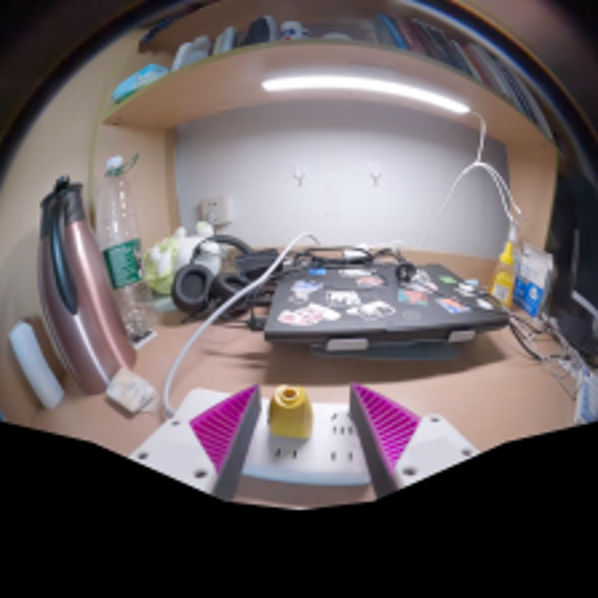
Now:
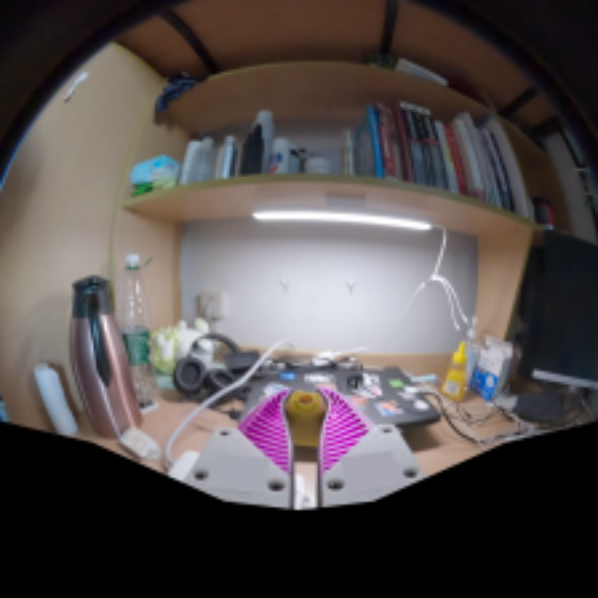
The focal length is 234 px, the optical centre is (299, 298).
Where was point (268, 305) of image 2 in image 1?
[281, 202]
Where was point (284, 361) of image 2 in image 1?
[310, 256]
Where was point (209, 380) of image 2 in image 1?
[218, 287]
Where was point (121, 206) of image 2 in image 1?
[102, 121]
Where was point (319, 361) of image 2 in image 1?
[353, 253]
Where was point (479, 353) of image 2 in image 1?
[520, 261]
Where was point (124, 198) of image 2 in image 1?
[105, 112]
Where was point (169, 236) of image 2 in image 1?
[160, 144]
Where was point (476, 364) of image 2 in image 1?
[518, 273]
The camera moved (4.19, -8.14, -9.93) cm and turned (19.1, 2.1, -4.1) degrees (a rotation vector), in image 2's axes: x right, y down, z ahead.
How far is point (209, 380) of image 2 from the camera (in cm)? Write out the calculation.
Match in image 1: (218, 287)
Lens distortion: too large to triangulate
Estimated depth ≈ 45.0 cm
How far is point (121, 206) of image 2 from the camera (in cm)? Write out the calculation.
Match in image 1: (102, 121)
Lens distortion: too large to triangulate
Estimated depth ≈ 39.9 cm
